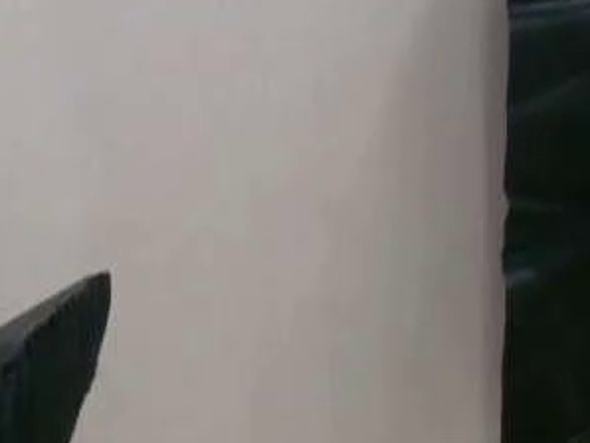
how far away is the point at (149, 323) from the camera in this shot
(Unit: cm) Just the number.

51.0

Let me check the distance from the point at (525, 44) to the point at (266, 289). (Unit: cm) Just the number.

22.9

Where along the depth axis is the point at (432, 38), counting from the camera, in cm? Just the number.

47.0

